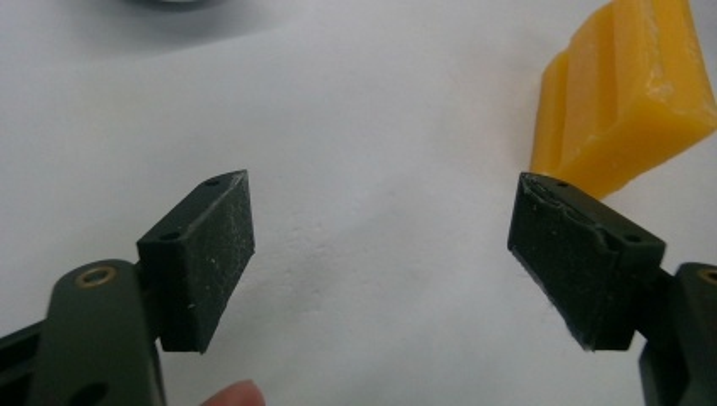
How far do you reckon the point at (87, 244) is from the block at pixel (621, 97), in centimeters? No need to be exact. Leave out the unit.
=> 21
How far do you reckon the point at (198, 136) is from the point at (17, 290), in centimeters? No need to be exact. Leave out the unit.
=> 8
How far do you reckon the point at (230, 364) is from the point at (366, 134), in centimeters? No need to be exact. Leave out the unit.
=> 12
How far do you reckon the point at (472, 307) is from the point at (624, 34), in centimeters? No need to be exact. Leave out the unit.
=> 14
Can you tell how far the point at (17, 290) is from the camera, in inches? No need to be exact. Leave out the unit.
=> 5
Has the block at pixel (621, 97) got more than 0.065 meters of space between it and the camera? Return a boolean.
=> true
